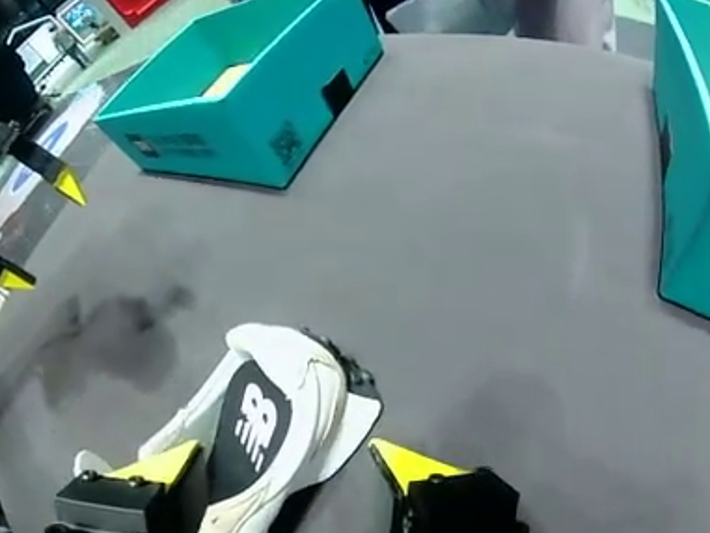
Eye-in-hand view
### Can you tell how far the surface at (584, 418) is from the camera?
23.1 cm

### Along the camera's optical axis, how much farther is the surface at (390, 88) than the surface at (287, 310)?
13.2 cm

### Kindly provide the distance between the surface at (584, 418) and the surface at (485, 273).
14.1 cm

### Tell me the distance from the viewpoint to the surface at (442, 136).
41.2 cm

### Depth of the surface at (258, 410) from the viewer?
24.1 cm

